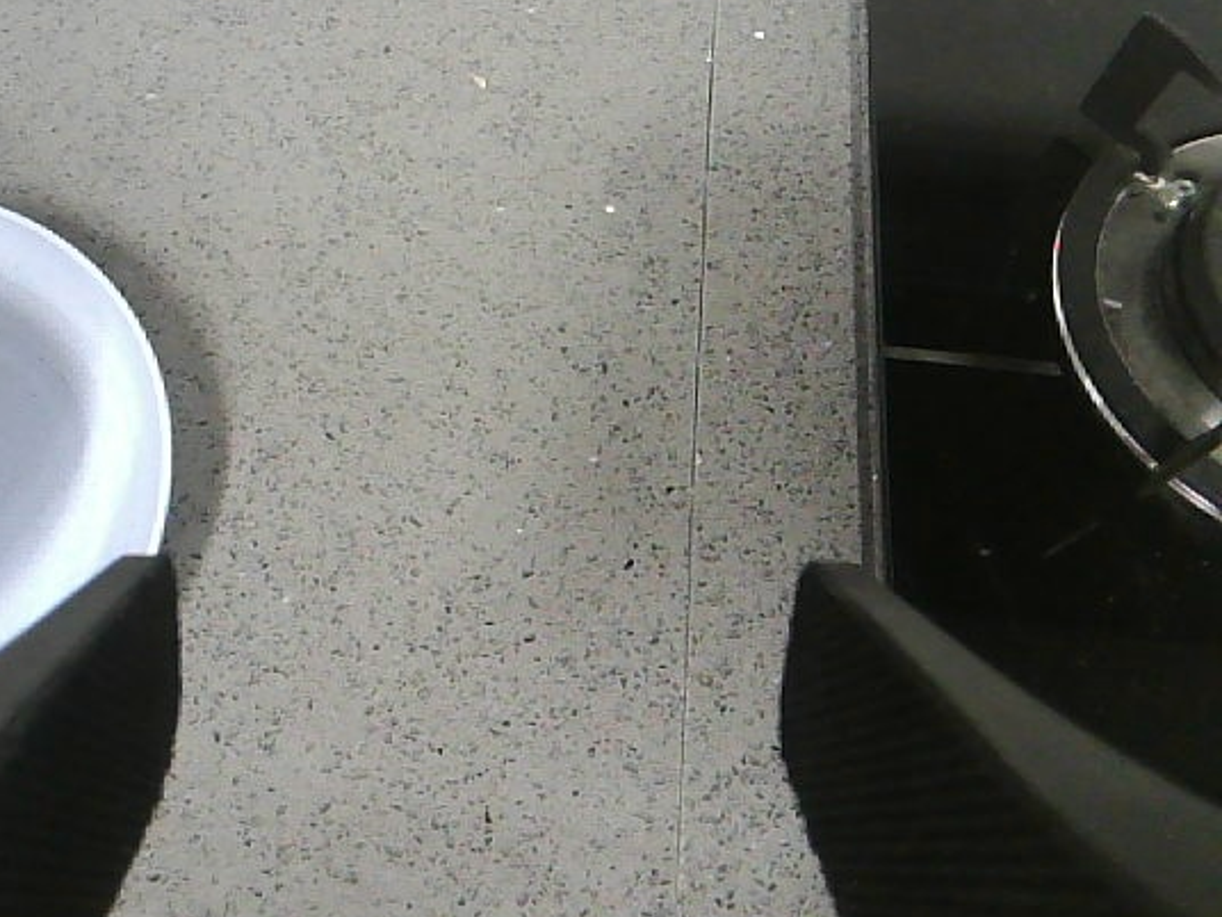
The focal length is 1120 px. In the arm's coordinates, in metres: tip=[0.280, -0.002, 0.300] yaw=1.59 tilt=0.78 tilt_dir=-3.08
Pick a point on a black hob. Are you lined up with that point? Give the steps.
Black hob: pixel (1081, 587)
Where the gripper would land, going straight down: (501, 773)
Error right in the picture ≈ 0.178 m
Error up in the picture ≈ 0.058 m
Picture right, in the arm's axes = (cos(yaw), sin(yaw)) = (cos(1.59), sin(1.59)) = (-0.019, 1.000)
Picture up, in the arm's axes = (-sin(yaw), cos(yaw)) = (-1.000, -0.019)
Move = error right · picture right + error up · picture up = 0.178 · (-0.019, 1.000) + 0.058 · (-1.000, -0.019) = (-0.061, 0.177) m
Goal = tip + move = (0.280, -0.002) + (-0.061, 0.177) = (0.219, 0.175) m
Length of the move = √((-0.061)² + 0.177²) = 0.187 m
Lined up (within 0.02 m)? 0.187 ≥ 0.02, so no
